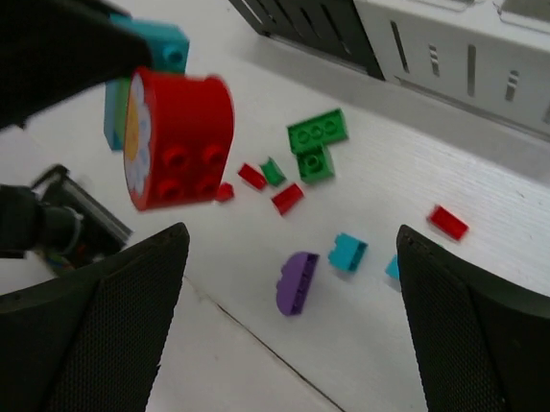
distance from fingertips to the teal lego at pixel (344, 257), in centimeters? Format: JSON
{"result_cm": 20.3}
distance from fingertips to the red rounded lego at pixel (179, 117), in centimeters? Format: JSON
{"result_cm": 6.1}
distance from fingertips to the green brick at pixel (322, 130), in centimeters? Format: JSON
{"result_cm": 27.1}
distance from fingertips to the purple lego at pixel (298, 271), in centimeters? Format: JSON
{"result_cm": 21.6}
